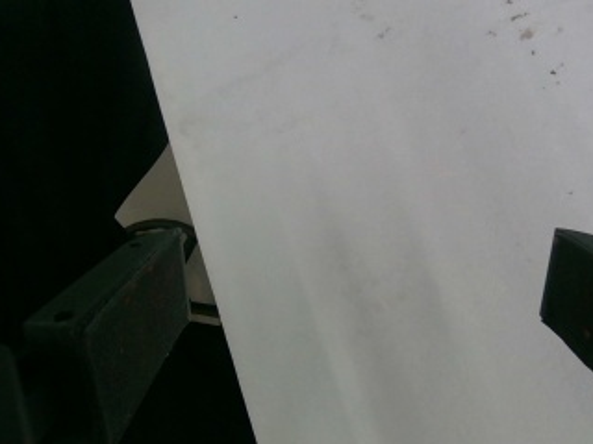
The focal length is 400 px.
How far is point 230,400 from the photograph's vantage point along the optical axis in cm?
26.8

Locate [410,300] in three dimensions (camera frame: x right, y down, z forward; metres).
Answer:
(0.052, 0.036, 0.179)

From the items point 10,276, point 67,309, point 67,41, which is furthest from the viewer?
point 67,41

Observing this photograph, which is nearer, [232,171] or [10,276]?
[232,171]

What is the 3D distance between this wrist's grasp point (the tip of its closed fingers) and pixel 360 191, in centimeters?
8.3

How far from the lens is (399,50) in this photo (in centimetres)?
19.6

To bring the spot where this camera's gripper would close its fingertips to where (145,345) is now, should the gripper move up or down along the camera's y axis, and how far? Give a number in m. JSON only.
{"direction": "down", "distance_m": 0.017}

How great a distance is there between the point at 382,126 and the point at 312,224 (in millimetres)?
59

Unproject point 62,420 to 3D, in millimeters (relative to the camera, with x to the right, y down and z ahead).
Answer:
(-36, 31, 65)

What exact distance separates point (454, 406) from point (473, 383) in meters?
0.013

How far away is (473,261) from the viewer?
0.574 ft

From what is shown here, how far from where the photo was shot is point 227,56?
21.7cm

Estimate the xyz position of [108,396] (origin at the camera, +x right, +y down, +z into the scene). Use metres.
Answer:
(-0.030, 0.028, 0.067)

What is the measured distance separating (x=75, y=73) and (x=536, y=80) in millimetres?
328

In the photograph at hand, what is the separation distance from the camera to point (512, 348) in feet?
0.546

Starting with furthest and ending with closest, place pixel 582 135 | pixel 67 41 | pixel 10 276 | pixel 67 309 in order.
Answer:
pixel 67 41
pixel 10 276
pixel 582 135
pixel 67 309

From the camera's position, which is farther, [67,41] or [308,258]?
[67,41]

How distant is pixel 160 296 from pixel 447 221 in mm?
136

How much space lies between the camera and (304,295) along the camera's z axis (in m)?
0.190

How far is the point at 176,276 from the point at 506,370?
14.7 cm

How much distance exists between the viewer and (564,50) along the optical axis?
178mm

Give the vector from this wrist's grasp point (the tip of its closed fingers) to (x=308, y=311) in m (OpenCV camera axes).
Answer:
(-0.012, 0.036, 0.077)

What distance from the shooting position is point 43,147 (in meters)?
0.316

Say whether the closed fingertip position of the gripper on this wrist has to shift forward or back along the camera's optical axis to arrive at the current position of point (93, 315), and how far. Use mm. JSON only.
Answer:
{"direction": "back", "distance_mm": 47}

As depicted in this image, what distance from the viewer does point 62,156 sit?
0.320 m

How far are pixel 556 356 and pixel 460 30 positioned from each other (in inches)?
6.18

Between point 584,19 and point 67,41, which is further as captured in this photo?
point 67,41
